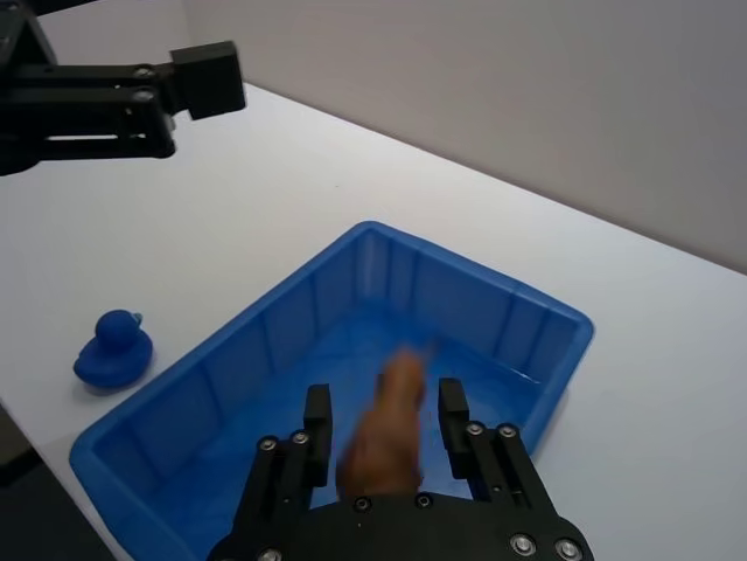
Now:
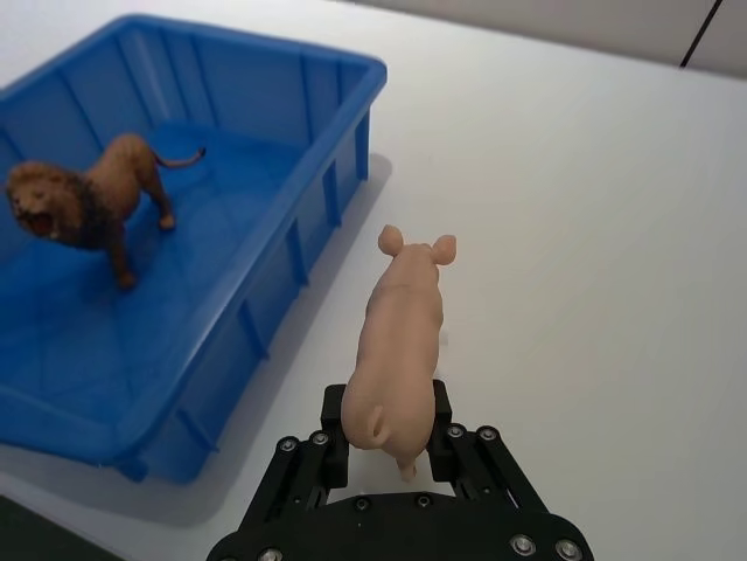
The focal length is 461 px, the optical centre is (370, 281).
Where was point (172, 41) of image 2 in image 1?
[397, 249]
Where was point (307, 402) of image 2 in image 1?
out of view
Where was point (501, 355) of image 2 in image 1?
out of view
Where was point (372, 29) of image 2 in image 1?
[554, 227]
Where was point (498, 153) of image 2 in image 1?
[679, 404]
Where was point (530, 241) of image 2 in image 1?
[715, 530]
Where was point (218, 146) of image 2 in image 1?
[409, 335]
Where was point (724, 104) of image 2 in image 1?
out of view
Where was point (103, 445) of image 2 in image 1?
out of view
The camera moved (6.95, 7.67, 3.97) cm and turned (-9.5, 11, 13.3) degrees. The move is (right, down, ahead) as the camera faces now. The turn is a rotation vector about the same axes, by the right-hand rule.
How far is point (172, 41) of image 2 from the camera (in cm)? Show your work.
Same point in image 1: (397, 249)
Lens distortion: small
Without the rotation = (397, 249) rotated by (9.5, -11, -13.3) degrees = (291, 175)
Disparity in y = 175 - 41 = 134 px
Pixels from centre = 175 - 281 = -106 px
Depth = (focal length · move down - pixels from centre · move ahead) / disparity = (461 · 7.67 - (-106) · 3.97) / 134 = (3535.87 - (-420.82)) / 134 = 3956.69 / 134 = 29.5 cm
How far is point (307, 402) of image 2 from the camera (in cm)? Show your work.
Same point in image 1: out of view, so can't triangulate
Depth ≈ 21.0 cm
